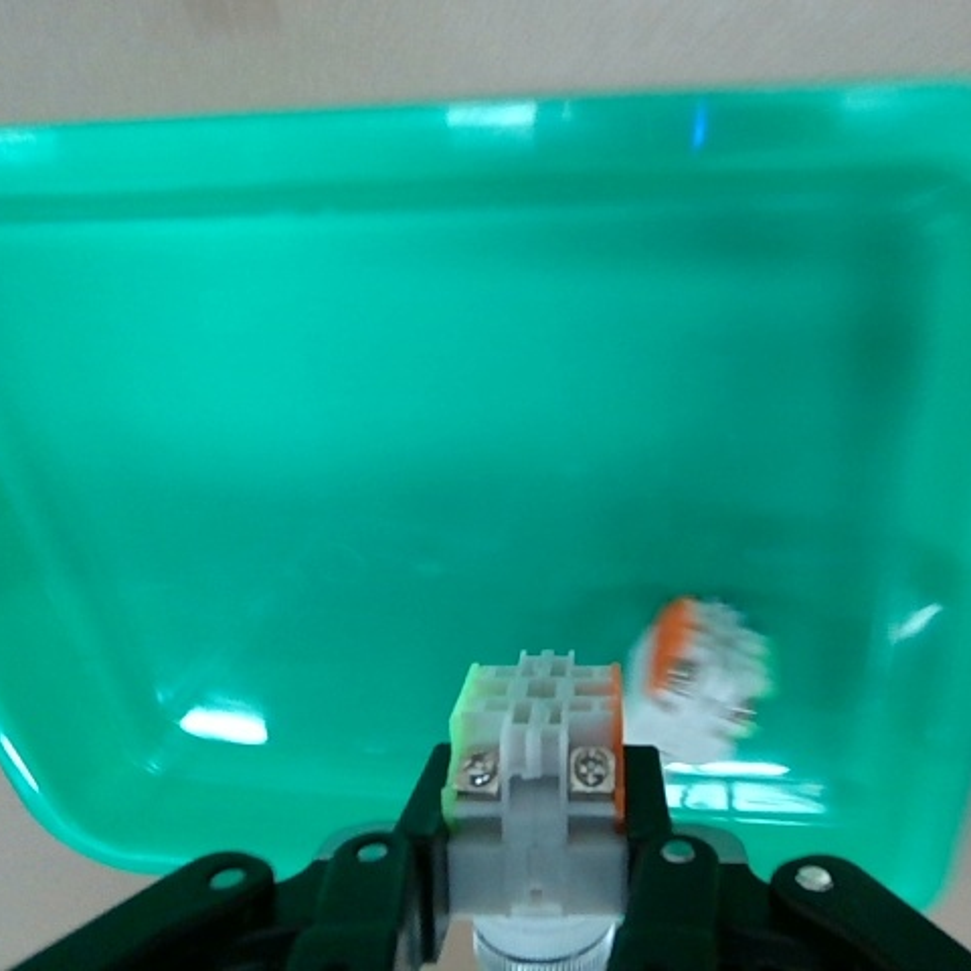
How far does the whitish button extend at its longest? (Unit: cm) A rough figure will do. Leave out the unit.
5

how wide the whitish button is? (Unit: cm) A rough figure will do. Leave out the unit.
3

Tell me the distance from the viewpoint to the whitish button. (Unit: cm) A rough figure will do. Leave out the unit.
13

